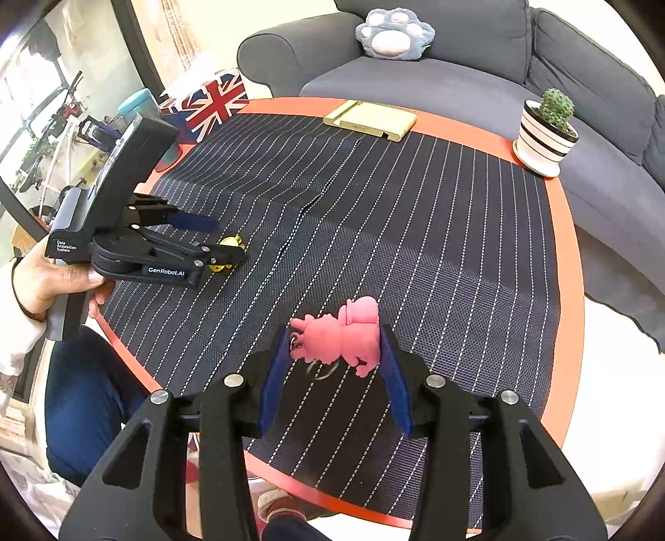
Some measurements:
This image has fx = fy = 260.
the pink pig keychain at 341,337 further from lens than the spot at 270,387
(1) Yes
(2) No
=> (1) Yes
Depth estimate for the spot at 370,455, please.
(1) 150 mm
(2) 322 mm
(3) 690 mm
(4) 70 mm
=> (1) 150 mm
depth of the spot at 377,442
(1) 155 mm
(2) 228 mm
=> (1) 155 mm
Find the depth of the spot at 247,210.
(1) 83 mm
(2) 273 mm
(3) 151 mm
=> (2) 273 mm
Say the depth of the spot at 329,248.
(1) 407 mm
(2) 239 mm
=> (2) 239 mm
